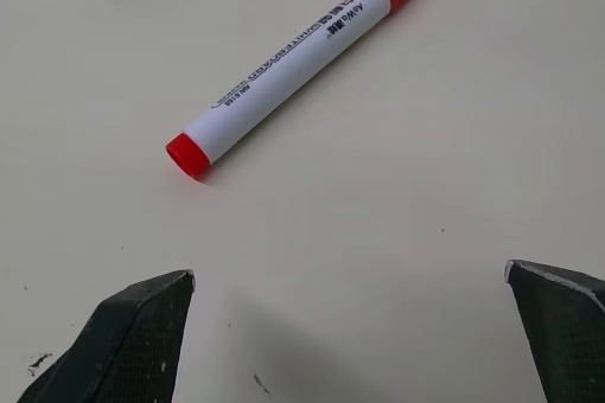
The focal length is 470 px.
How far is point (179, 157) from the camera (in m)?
0.151
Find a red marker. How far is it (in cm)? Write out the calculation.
Position in the image: (295, 63)
Endpoints: (293, 40), (320, 71)
Size in pixels = sqrt((320 - 293)**2 + (71 - 40)**2) = 41 px
Actual size ~ 1.5 cm
Distance = focal length * actual size / size in pixels = 470 * 1.5 / 41 = 17.2 cm
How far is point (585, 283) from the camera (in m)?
0.078
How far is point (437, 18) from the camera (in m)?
0.196
